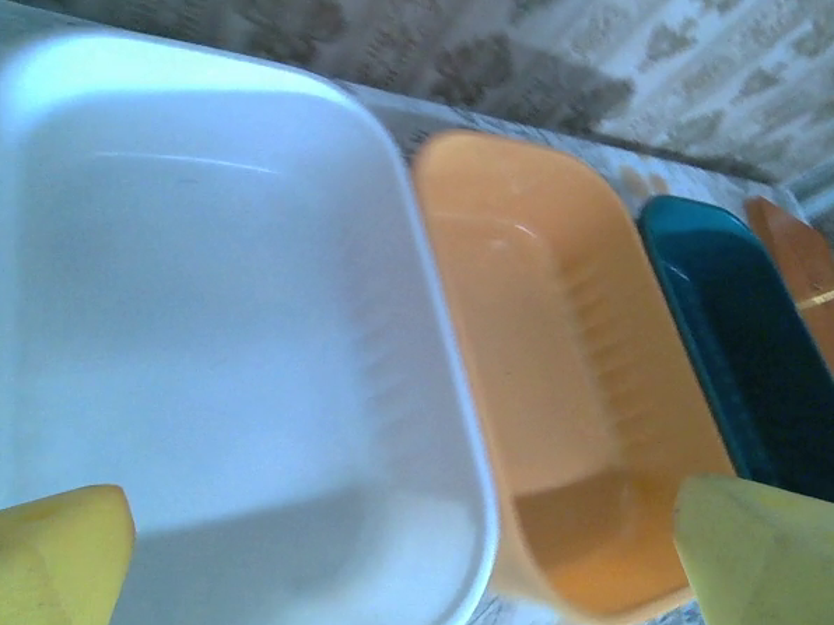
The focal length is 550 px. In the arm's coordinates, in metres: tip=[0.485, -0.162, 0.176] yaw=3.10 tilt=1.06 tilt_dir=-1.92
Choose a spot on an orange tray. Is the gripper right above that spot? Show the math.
Orange tray: at (554, 350)
Going straight down, the gripper lands at: (217, 574)
Error right in the image ≈ 0.193 m
Error up in the image ≈ 0.136 m
Image right, in the arm's axes = (cos(yaw), sin(yaw)) = (cos(3.10), sin(3.10)) = (-0.999, 0.042)
Image up, in the arm's axes = (-sin(yaw), cos(yaw)) = (-0.042, -0.999)
Move = error right · image right + error up · image up = 0.193 · (-0.999, 0.042) + 0.136 · (-0.042, -0.999) = (-0.199, -0.128) m
Goal = tip + move = (0.485, -0.162) + (-0.199, -0.128) = (0.286, -0.290) m
Length of the move = √((-0.199)² + (-0.128)²) = 0.237 m
Lined up (within 0.02 m)? 0.237 ≥ 0.02, so no
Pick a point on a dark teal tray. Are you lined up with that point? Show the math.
Dark teal tray: at (729, 336)
Going straight down, the gripper lands at: (217, 574)
Error right in the image ≈ 0.373 m
Error up in the image ≈ 0.181 m
Image right, in the arm's axes = (cos(yaw), sin(yaw)) = (cos(3.10), sin(3.10)) = (-0.999, 0.042)
Image up, in the arm's axes = (-sin(yaw), cos(yaw)) = (-0.042, -0.999)
Move = error right · image right + error up · image up = 0.373 · (-0.999, 0.042) + 0.181 · (-0.042, -0.999) = (-0.380, -0.165) m
Goal = tip + move = (0.485, -0.162) + (-0.380, -0.165) = (0.105, -0.327) m
Length of the move = √((-0.380)² + (-0.165)²) = 0.414 m
Lined up (within 0.02 m)? 0.414 ≥ 0.02, so no
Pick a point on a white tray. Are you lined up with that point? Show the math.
White tray: at (205, 336)
Going straight down, the gripper lands at: (217, 574)
Error right in the image ≈ -0.021 m
Error up in the image ≈ 0.096 m
Image right, in the arm's axes = (cos(yaw), sin(yaw)) = (cos(3.10), sin(3.10)) = (-0.999, 0.042)
Image up, in the arm's axes = (-sin(yaw), cos(yaw)) = (-0.042, -0.999)
Move = error right · image right + error up · image up = -0.021 · (-0.999, 0.042) + 0.096 · (-0.042, -0.999) = (0.017, -0.097) m
Goal = tip + move = (0.485, -0.162) + (0.017, -0.097) = (0.502, -0.259) m
Length of the move = √(0.017² + (-0.097)²) = 0.098 m
Lined up (within 0.02 m)? 0.098 ≥ 0.02, so no
